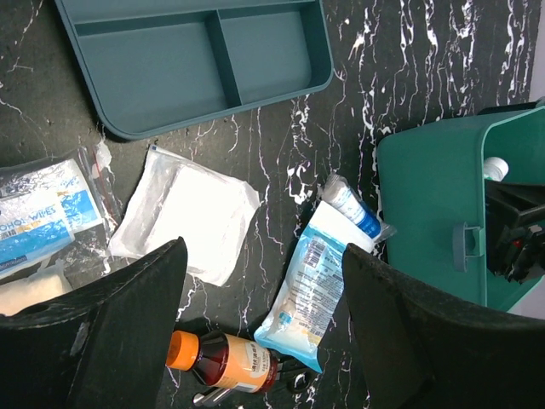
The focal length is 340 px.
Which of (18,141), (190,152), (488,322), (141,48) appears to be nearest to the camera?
(488,322)

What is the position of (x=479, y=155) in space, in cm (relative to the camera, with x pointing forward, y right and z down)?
(29.9, 19.2, -4.6)

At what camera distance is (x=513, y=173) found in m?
0.41

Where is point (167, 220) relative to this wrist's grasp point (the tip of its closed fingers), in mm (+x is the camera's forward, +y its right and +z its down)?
(117, -77, -8)

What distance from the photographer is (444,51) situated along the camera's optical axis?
45.5 cm

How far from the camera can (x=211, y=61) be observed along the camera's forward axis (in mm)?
278

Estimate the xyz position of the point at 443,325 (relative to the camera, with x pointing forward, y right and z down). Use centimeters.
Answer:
(6.3, 3.4, 2.3)

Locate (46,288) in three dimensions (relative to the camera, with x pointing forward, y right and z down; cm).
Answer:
(21.9, -14.6, 5.4)

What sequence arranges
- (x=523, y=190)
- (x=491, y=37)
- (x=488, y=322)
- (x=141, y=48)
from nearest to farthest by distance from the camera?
(x=488, y=322) < (x=141, y=48) < (x=523, y=190) < (x=491, y=37)

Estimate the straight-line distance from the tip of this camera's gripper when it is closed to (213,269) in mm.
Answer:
158

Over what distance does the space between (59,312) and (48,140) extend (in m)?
0.20

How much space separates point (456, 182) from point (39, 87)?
14.02 inches

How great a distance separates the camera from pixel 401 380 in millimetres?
83

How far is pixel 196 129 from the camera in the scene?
0.923 ft

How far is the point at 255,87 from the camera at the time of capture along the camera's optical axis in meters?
0.30

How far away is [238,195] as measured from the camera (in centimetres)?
29.5

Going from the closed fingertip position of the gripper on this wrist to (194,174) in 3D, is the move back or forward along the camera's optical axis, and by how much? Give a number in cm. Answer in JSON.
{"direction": "forward", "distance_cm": 11.8}

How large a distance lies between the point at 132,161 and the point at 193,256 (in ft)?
0.30

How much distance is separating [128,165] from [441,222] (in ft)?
1.01

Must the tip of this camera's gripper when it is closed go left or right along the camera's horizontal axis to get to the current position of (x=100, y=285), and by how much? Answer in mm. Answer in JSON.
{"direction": "left", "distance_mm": 45}

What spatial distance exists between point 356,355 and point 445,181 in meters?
0.25

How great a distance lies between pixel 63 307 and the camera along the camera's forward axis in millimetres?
76

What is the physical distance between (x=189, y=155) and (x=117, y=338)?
0.699 ft

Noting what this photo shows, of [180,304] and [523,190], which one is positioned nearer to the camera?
[180,304]

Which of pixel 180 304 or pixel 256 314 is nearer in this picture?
pixel 180 304

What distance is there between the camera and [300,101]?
0.34 metres

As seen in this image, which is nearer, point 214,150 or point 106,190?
point 106,190
